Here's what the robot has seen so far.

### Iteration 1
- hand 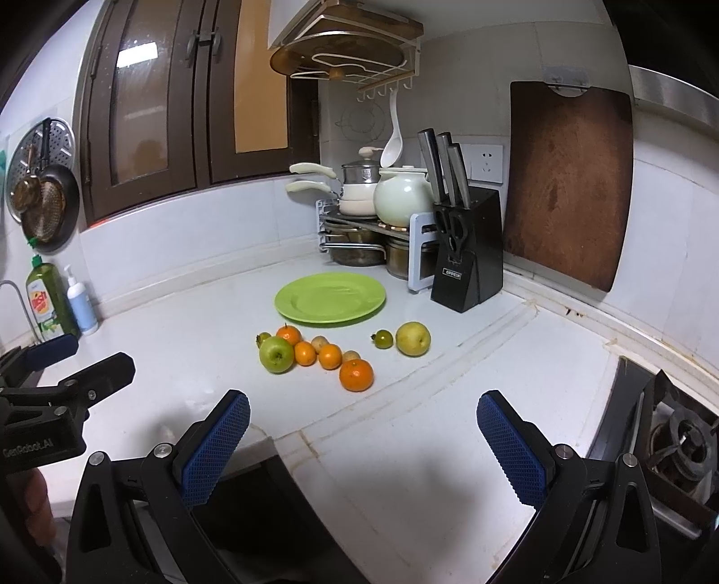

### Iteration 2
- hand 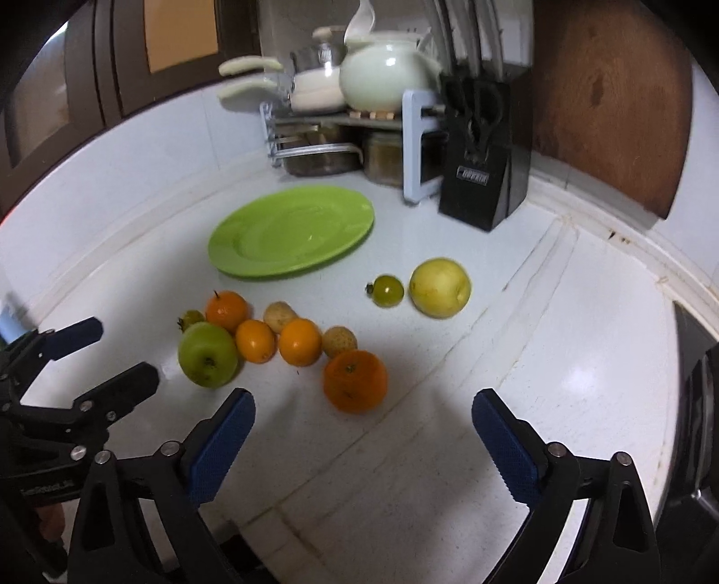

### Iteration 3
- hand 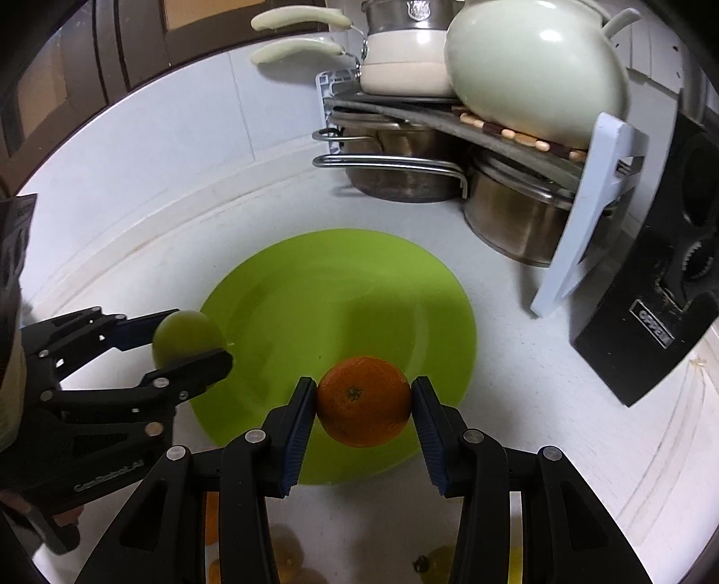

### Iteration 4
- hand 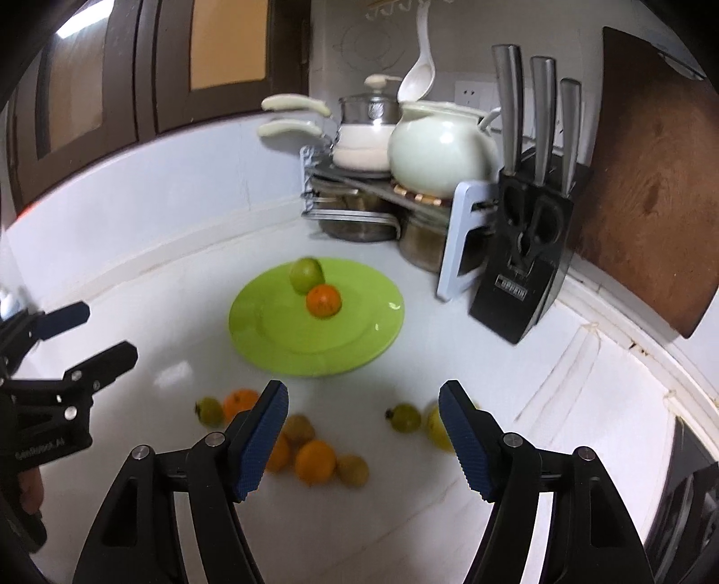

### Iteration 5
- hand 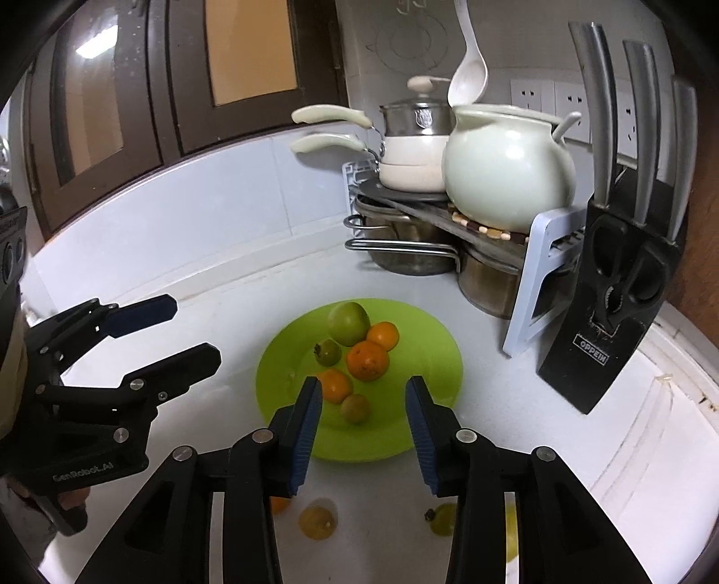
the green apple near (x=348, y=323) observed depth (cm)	31
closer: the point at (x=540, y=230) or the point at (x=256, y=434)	point at (x=256, y=434)
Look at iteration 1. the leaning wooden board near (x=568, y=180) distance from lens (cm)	37
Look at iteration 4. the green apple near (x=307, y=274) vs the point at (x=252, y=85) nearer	green apple near (x=307, y=274)
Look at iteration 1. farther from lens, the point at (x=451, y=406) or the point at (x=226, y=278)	point at (x=226, y=278)
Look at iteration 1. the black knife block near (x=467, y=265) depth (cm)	48
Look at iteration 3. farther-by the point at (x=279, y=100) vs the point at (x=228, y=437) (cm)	18
